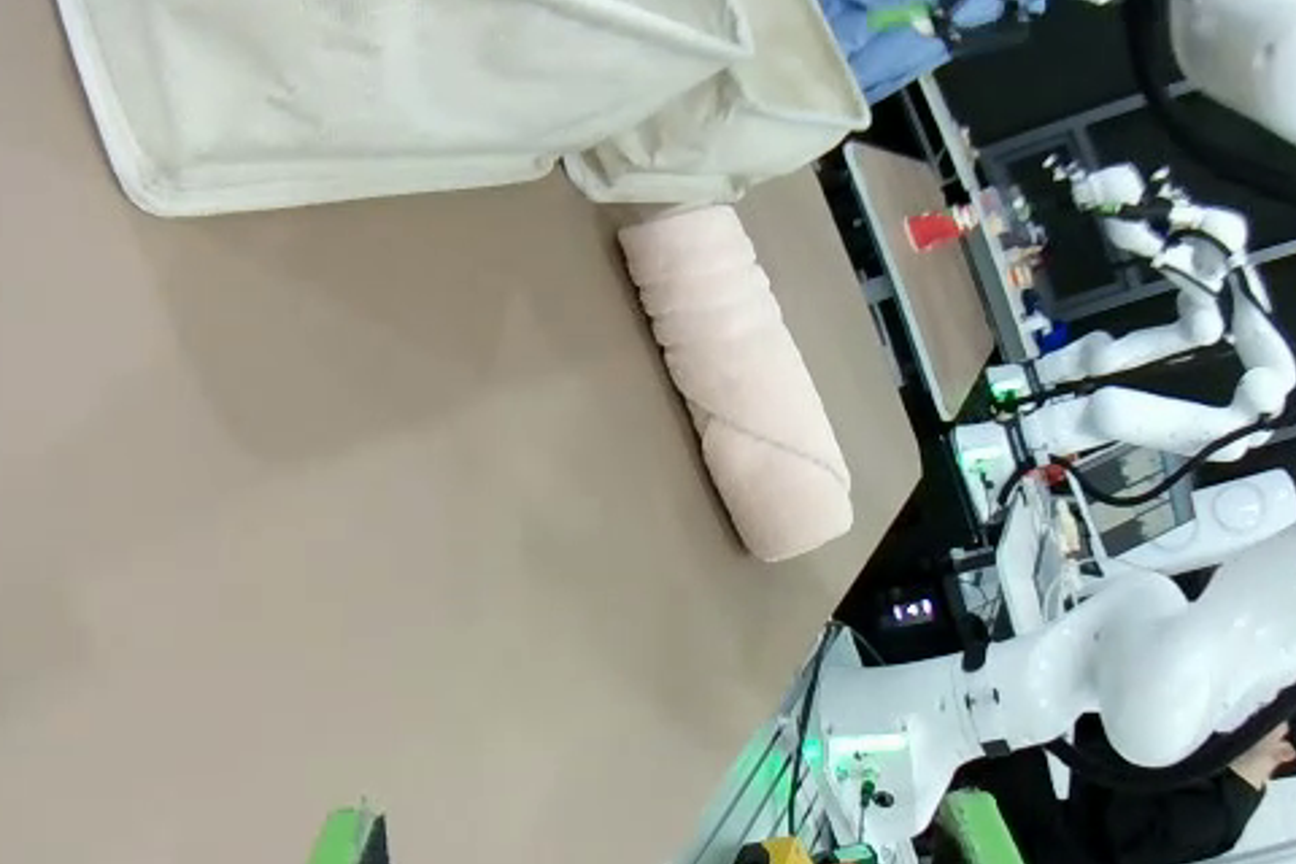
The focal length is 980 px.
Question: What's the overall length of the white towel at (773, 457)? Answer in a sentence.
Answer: A ruler laid along the white towel at (773, 457) would read about 8.1 inches.

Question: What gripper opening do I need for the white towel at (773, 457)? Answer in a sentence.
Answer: The span of the white towel at (773, 457) from edge to edge is 2.8 inches.

